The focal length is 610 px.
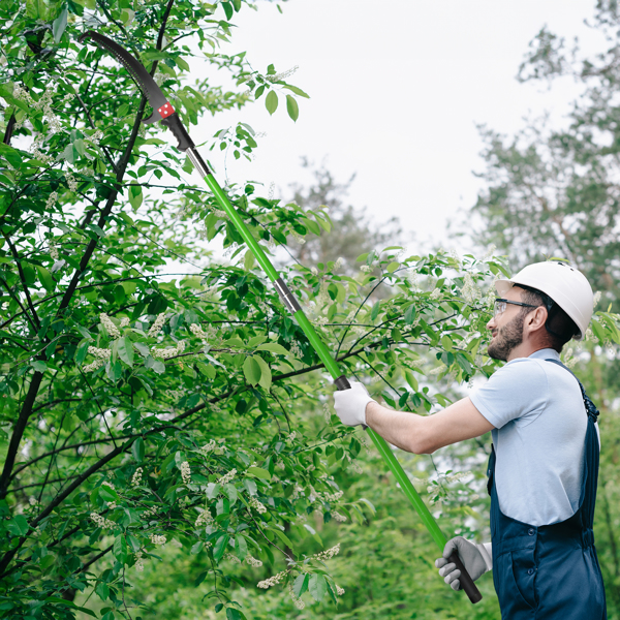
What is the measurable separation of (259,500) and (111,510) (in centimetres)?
65

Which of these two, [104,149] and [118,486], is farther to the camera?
[104,149]

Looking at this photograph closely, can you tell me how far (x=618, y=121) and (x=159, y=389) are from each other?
15319 mm

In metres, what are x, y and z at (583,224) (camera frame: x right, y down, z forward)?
(7.35, -2.29, 16.36)

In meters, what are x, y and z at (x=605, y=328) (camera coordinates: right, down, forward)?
(1.37, 0.08, 2.83)

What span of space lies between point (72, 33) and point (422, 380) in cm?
1192

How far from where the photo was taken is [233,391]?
312 cm

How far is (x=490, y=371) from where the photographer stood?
120 inches

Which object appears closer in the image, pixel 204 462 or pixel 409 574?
pixel 204 462

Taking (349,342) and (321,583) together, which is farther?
(349,342)

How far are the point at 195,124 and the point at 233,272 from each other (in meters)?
0.84

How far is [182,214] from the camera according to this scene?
3.29 m

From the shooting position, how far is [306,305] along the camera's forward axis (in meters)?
3.39

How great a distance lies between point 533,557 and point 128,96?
3.09m

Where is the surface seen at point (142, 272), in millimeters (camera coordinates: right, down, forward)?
(-979, -220, 3549)

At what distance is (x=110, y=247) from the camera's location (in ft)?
11.6

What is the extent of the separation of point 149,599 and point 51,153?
8.58 metres

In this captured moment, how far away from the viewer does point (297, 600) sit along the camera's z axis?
2.40 meters

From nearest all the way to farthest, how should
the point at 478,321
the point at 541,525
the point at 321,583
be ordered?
the point at 541,525 < the point at 321,583 < the point at 478,321

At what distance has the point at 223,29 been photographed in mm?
3205

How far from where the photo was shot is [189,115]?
3.21 meters

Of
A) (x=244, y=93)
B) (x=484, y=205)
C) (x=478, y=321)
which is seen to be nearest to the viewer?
(x=478, y=321)

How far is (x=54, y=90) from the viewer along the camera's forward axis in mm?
3191
